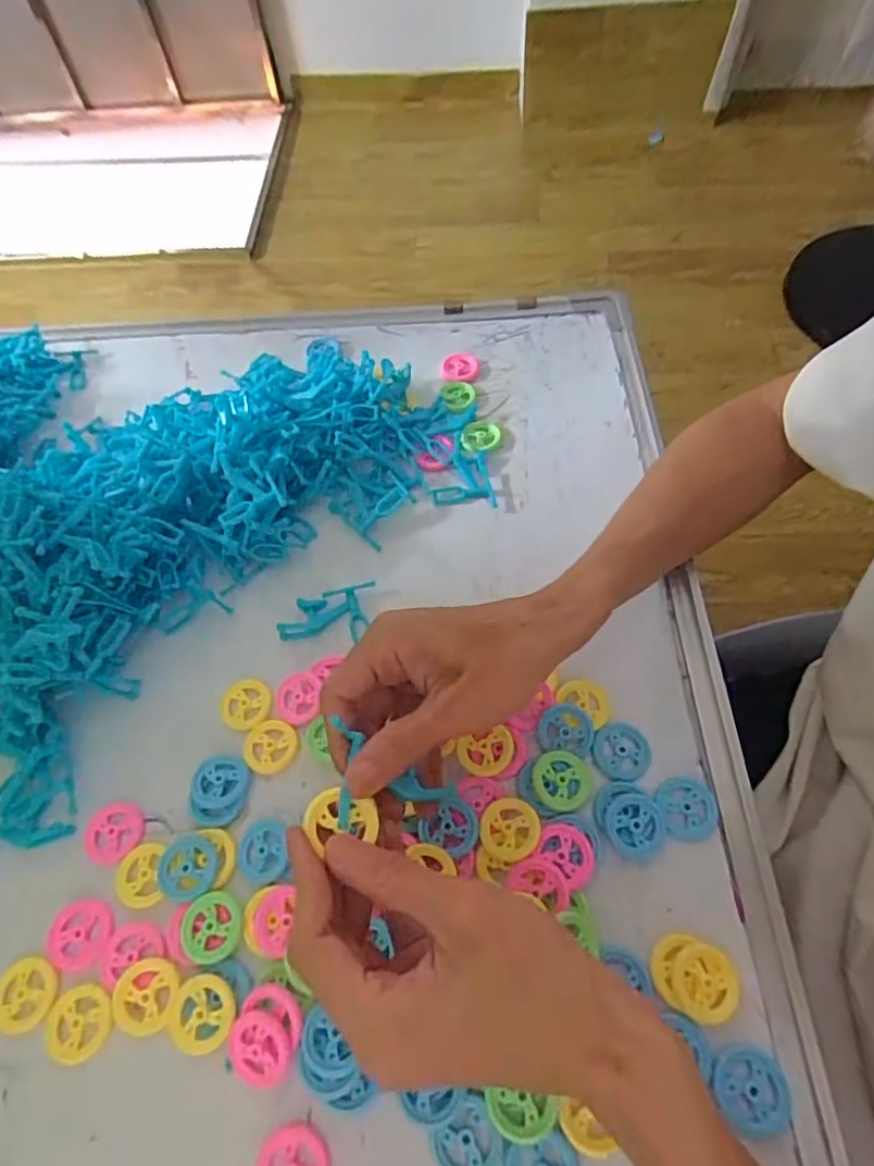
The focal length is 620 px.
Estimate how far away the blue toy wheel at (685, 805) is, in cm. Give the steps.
Opposite edges: (685, 776), (685, 842)
True size ≈ 3.3 cm
Size in pixels = 842 - 776 = 66 px
Depth = focal length · true size / size in pixels = 620 · 3.3 / 66 = 31.0 cm
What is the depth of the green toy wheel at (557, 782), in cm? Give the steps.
Opposite edges: (561, 750), (561, 814)
True size ≈ 3.3 cm
Size in pixels = 814 - 750 = 64 px
Depth = focal length · true size / size in pixels = 620 · 3.3 / 64 = 32.0 cm
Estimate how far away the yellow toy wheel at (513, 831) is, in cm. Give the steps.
Opposite edges: (510, 797), (510, 866)
True size ≈ 3.4 cm
Size in pixels = 866 - 797 = 69 px
Depth = focal length · true size / size in pixels = 620 · 3.4 / 69 = 30.6 cm
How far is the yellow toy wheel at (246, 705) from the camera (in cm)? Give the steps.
Opposite edges: (246, 679), (246, 732)
True size ≈ 3.1 cm
Size in pixels = 732 - 679 = 53 px
Depth = focal length · true size / size in pixels = 620 · 3.1 / 53 = 36.3 cm
